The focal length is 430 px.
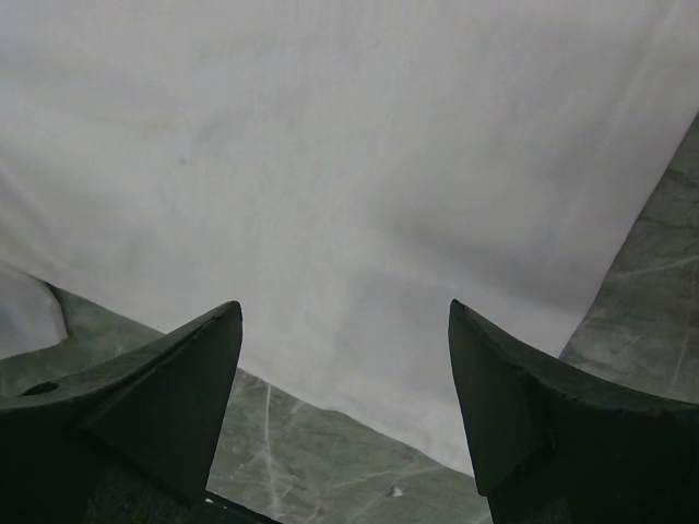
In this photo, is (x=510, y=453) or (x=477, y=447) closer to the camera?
(x=510, y=453)

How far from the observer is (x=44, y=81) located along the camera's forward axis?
232 millimetres

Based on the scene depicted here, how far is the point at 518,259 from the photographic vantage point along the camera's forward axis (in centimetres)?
19.7

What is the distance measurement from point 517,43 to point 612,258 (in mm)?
99

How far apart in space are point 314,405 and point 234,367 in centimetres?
13.1

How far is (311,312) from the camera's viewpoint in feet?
0.776

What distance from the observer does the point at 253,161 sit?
21.5 cm

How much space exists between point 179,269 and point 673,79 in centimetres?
25.2

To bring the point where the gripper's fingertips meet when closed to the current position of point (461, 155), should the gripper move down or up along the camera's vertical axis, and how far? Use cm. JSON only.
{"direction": "up", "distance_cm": 6.4}

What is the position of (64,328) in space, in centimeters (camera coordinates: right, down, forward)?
(-20.6, 4.8, 29.9)

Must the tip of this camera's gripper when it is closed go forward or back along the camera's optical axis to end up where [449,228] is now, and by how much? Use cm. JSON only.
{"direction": "forward", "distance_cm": 5.1}

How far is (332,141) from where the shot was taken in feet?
0.659

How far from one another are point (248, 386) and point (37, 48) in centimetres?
22.2

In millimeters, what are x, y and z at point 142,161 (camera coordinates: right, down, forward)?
(-118, -54, 233)

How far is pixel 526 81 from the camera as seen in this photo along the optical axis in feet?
0.562

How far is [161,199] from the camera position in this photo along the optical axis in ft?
0.781

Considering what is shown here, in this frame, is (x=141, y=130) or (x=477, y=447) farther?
(x=141, y=130)

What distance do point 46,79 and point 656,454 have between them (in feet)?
0.981

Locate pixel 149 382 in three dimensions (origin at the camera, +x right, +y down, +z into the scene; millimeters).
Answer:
(-41, 24, 85)

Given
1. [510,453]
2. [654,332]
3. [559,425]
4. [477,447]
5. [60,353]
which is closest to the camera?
[559,425]

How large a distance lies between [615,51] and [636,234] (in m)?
0.073

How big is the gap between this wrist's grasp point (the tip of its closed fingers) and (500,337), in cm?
5.9

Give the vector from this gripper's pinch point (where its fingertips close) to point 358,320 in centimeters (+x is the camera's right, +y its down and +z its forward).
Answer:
(0.6, 1.4, 8.1)

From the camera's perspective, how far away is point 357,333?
0.233 m

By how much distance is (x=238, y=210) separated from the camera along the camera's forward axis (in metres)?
0.227

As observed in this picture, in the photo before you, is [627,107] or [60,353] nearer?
[627,107]

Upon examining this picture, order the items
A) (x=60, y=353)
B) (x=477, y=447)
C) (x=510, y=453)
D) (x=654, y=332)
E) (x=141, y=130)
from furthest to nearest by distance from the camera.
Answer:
(x=60, y=353) → (x=141, y=130) → (x=654, y=332) → (x=477, y=447) → (x=510, y=453)
